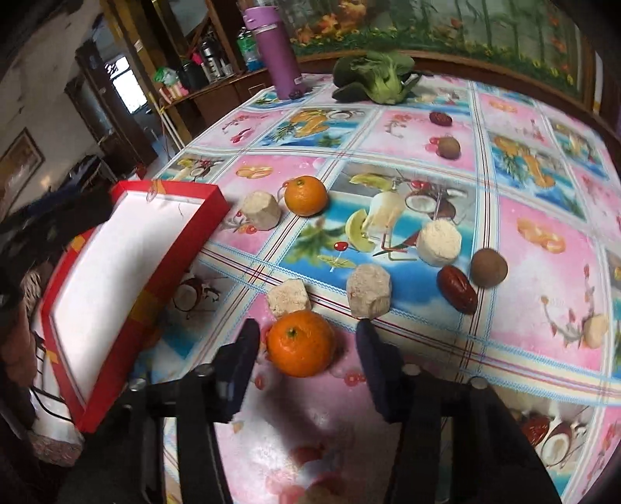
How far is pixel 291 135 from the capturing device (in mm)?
277

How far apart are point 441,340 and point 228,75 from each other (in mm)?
1745

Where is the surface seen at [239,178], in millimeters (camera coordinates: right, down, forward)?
(-76, -92, 246)

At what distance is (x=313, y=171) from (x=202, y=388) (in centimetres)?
20.2

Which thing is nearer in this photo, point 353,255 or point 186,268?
point 353,255

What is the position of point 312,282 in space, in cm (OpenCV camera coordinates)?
(0.3, 1.2, 15.0)

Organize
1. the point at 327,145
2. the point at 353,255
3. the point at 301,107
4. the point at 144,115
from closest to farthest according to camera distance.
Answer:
1. the point at 353,255
2. the point at 327,145
3. the point at 301,107
4. the point at 144,115

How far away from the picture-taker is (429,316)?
0.118m

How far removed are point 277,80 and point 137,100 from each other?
16.283ft

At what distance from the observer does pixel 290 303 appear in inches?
5.15

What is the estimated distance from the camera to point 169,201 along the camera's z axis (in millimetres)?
250

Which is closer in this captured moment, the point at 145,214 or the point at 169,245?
the point at 169,245

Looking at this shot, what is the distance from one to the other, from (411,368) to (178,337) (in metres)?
0.152

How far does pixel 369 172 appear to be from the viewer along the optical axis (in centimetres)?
19.6

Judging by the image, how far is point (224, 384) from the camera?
0.071m

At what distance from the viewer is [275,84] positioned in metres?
0.375

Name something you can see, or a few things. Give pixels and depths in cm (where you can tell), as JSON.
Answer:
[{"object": "round brown fruit", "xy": [489, 267], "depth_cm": 10.3}, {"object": "dark red date", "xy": [457, 289], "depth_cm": 11.0}, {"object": "red box", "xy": [128, 271], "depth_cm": 19.7}, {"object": "purple bottle", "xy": [280, 58], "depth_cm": 32.2}, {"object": "table", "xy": [543, 310]}]

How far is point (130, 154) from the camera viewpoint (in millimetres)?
2553
